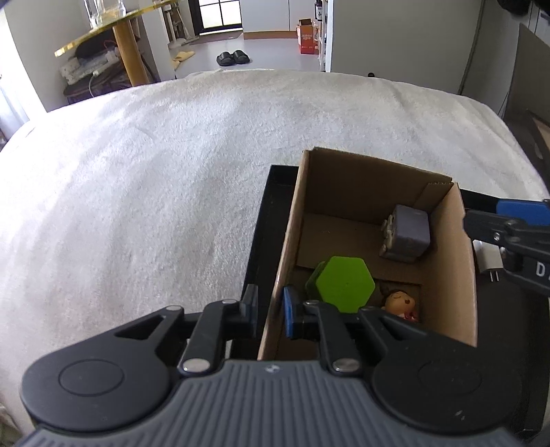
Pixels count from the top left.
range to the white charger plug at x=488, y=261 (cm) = 22.8
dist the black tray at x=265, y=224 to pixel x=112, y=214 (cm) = 23.4
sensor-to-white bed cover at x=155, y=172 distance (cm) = 37.0
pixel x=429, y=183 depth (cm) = 20.7
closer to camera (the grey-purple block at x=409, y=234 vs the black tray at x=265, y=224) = grey-purple block
